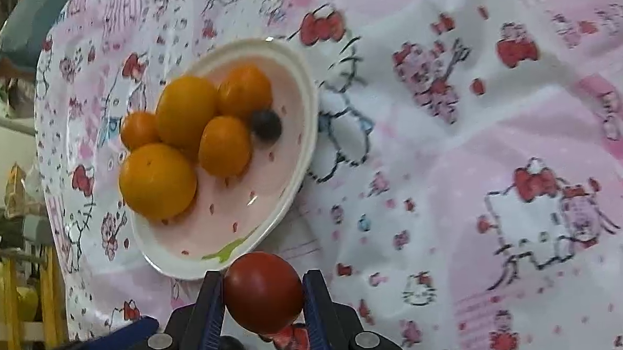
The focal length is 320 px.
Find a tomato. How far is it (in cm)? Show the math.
Location: (263, 289)
Edge pixels: (233, 263), (292, 322)
Apparent span = √((292 - 233)² + (322 - 263)²) = 83 px
Physical span ≈ 3.1 cm
Depth = focal length × physical span / apparent span = 320 × 3.1 / 83 = 12.0 cm
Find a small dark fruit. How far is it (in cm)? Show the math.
Location: (266, 123)
Edge pixels: (265, 109), (265, 142)
Apparent span = 142 - 109 = 33 px
Physical span ≈ 2.3 cm
Depth = focal length × physical span / apparent span = 320 × 2.3 / 33 = 22.3 cm
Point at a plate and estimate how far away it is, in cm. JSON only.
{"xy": [231, 215], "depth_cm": 23.7}
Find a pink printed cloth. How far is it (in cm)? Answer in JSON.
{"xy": [490, 14], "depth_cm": 13.7}
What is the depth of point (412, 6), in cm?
16.3
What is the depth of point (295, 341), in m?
0.18
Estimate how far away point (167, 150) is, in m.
0.25
